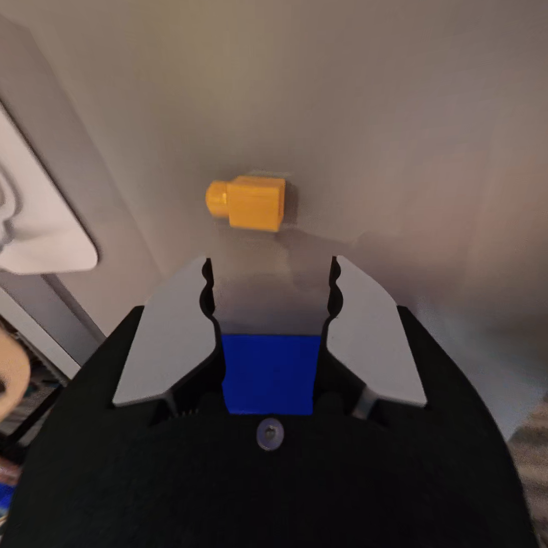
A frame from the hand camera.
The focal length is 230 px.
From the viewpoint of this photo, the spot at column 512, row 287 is eight inches away.
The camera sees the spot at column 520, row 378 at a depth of ten inches.
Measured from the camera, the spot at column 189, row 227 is nine inches away.
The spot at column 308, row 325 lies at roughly eleven inches from the camera.
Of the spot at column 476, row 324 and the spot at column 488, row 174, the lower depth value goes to the spot at column 488, row 174.
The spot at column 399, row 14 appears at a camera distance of five inches.
